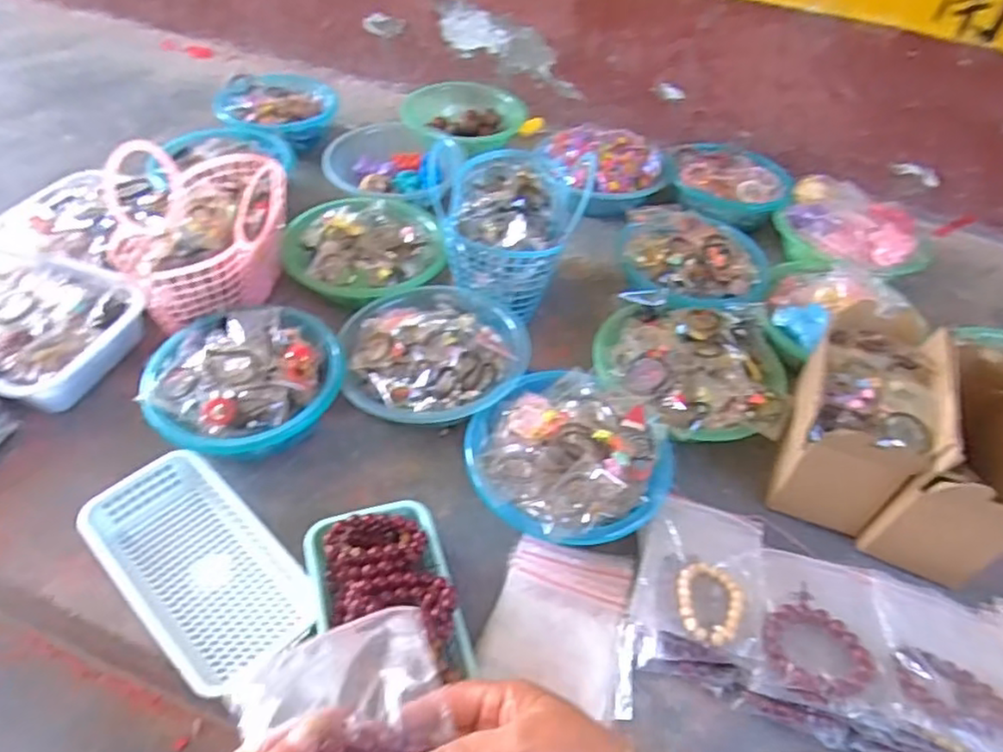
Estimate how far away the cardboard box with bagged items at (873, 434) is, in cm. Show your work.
Opposite edges: (912, 318), (844, 535)
Real size ≈ 26.8 cm
Size in pixels = sqrt((912 - 844)^2 + (535 - 318)^2) = 227 px
Focal length ≈ 650 px
Depth = focal length * real size / size in pixels = 650 * 26.8 / 227 = 76.7 cm
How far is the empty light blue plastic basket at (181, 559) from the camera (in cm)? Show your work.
Opposite edges: (134, 471), (268, 652)
Real size ≈ 23.2 cm
Size in pixels = sqrt((268 - 134)^2 + (652 - 471)^2) = 225 px
Depth = focal length * real size / size in pixels = 650 * 23.2 / 225 = 67.0 cm
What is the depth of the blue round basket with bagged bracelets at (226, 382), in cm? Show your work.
Opposite edges: (138, 383), (342, 383)
Real size ≈ 24.6 cm
Size in pixels = 342 - 138 = 204 px
Depth = focal length * real size / size in pixels = 650 * 24.6 / 204 = 78.4 cm
